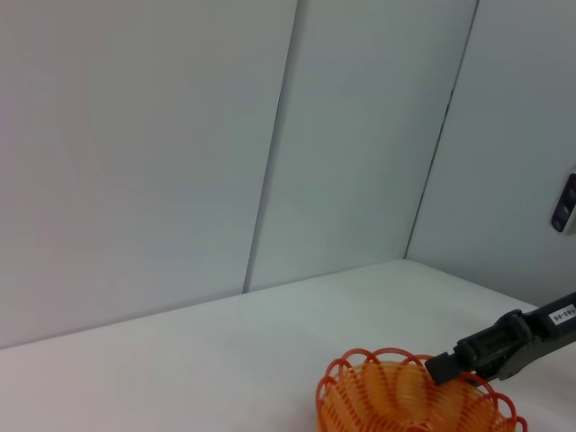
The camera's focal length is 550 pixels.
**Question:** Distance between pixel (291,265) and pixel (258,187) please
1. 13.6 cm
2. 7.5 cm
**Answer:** 1

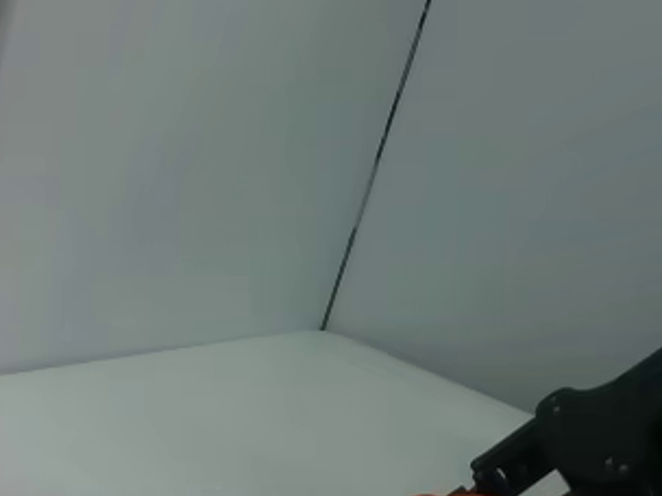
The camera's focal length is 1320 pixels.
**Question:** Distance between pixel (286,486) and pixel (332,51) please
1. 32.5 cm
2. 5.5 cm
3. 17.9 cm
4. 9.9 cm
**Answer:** 1

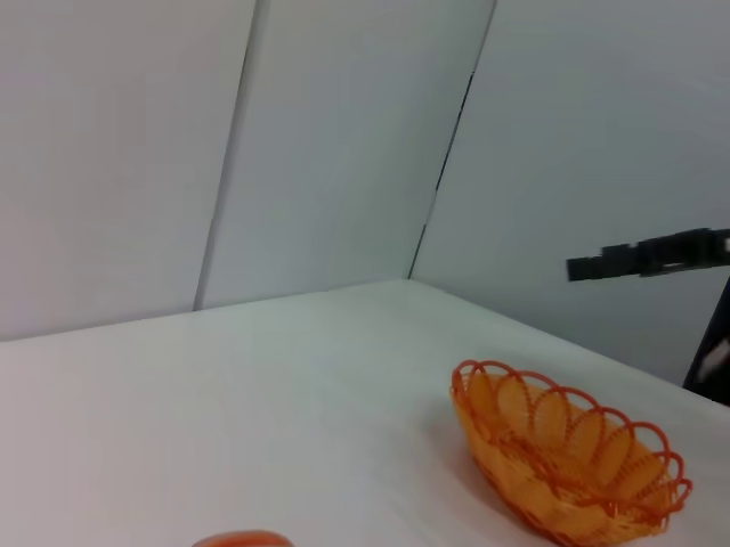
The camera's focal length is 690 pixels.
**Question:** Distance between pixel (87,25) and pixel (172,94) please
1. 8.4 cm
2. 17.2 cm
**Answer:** 1

